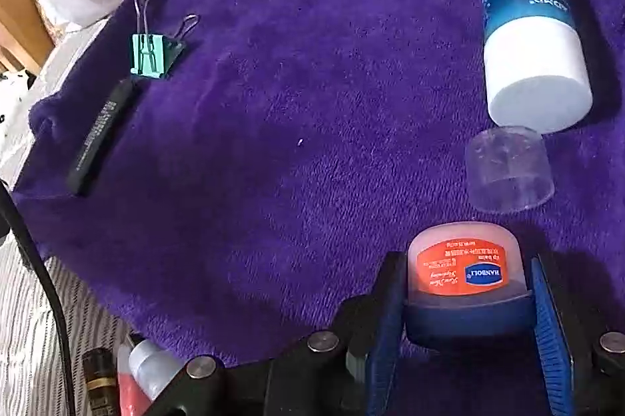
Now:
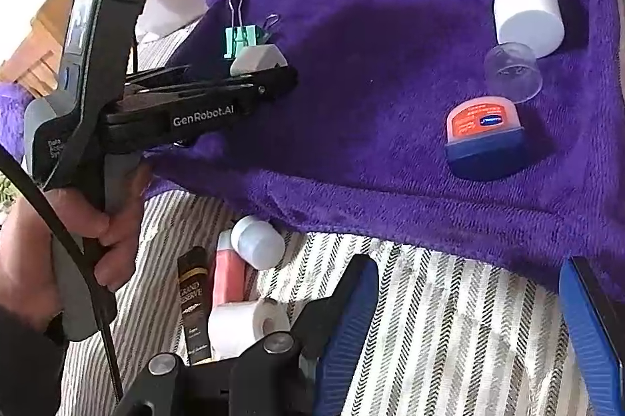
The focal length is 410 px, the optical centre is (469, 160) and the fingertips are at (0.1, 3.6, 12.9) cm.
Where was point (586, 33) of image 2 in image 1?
[618, 96]
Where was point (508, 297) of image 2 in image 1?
out of view
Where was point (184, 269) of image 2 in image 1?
[90, 376]
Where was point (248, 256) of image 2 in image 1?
[148, 391]
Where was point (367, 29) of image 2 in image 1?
[304, 50]
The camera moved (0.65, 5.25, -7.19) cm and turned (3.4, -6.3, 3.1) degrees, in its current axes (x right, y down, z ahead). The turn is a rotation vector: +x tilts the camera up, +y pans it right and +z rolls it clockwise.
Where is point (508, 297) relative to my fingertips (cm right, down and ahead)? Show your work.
Match in image 1: out of view, so can't triangulate
Depth by eye ~ 16.0 cm
Right of the camera ~ 1.6 cm
Down from the camera ~ 5.6 cm
From the fingertips = (right, down, depth) - fingertips = (1.6, 5.6, 16.0) - (0.1, 3.6, 12.9) = (1.5, 2.0, 3.1) cm
Between the fingers? no
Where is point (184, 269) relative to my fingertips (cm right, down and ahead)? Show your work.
Match in image 1: (90, 376)
Lens distortion: too large to triangulate
Depth by eye ~ 19.1 cm
Right of the camera ~ -16.7 cm
Down from the camera ~ 6.4 cm
From the fingertips = (right, down, depth) - fingertips = (-16.7, 6.4, 19.1) - (0.1, 3.6, 12.9) = (-16.8, 2.8, 6.2) cm
Between the fingers? no
